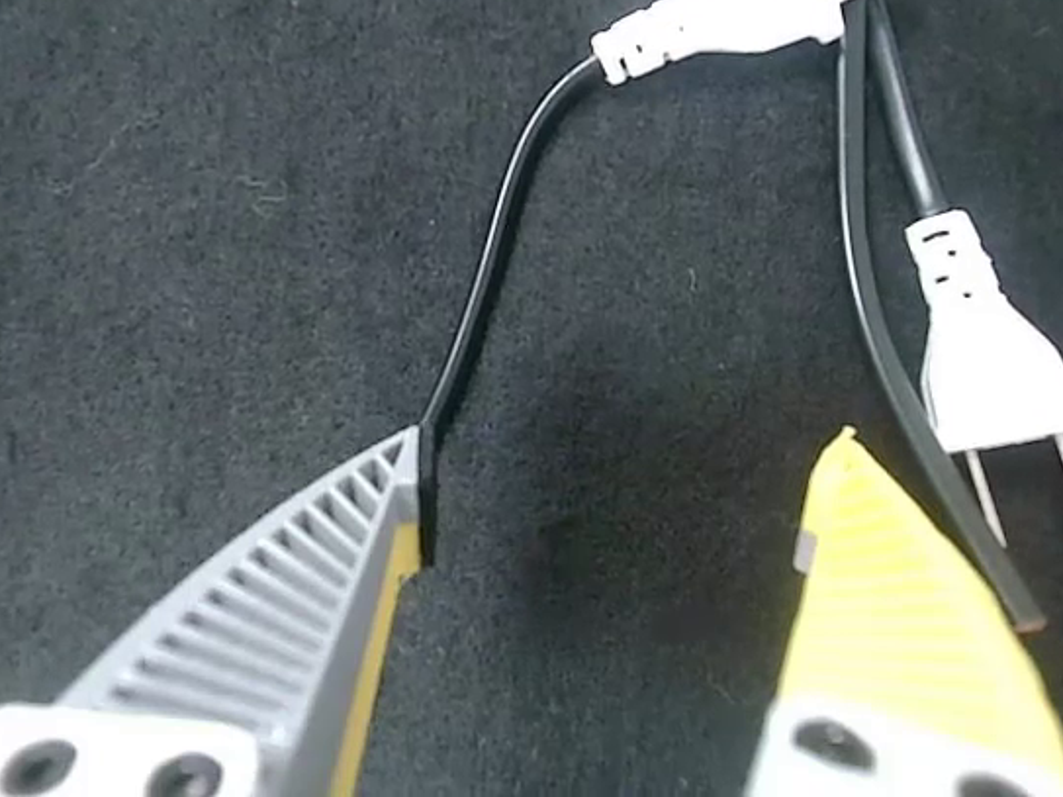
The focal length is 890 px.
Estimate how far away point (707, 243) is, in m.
0.154
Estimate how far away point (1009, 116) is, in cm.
15.3
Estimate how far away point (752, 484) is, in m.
0.149
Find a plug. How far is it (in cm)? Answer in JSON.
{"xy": [997, 386], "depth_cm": 13.6}
